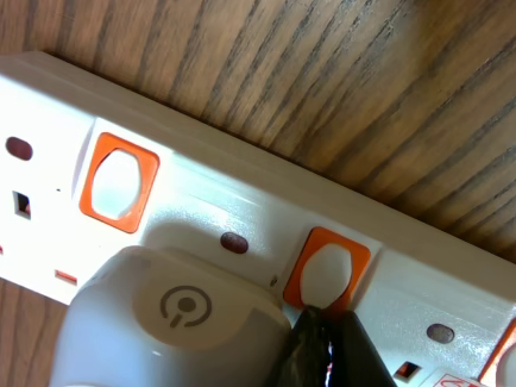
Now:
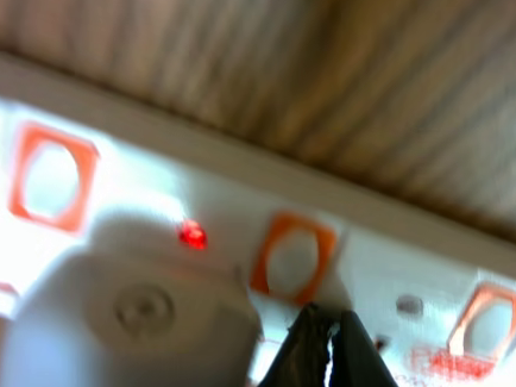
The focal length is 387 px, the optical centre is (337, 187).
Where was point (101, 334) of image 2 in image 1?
[146, 325]
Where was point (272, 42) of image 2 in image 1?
[321, 69]
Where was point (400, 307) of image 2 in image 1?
[430, 334]
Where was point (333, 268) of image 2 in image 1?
[365, 286]
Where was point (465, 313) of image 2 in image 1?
[498, 347]
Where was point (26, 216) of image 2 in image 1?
[93, 215]
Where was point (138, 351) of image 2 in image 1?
[176, 346]
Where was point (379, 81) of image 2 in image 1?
[421, 109]
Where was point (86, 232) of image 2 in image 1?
[141, 234]
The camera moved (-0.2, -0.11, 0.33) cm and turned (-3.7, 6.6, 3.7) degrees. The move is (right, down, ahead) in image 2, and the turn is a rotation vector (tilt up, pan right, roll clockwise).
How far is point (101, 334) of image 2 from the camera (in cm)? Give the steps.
Same point in image 1: (146, 325)
Lens distortion: small
Corrected for the turn = (146, 325) rotated by (3.7, -6.6, -3.7) degrees = (101, 319)
Parallax in y = 319 - 334 = -15 px
Pixels from centre = 319 - 187 = 132 px
Depth = (focal length * move down - pixels from centre * move ahead) / parallax = (387 * (-0.11) - 132 * 0.33) / (-15) = (-42.57 - 43.56) / (-15) = -86.13 / (-15) = 5.7 cm
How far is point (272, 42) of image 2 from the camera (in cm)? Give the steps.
Same point in image 1: (321, 69)
Lens distortion: small
Corrected for the turn = (321, 69) rotated by (3.7, -6.6, -3.7) degrees = (266, 42)
Parallax in x = 266 - 272 = -6 px, too small to triangulate
Depth ≈ 8.7 cm
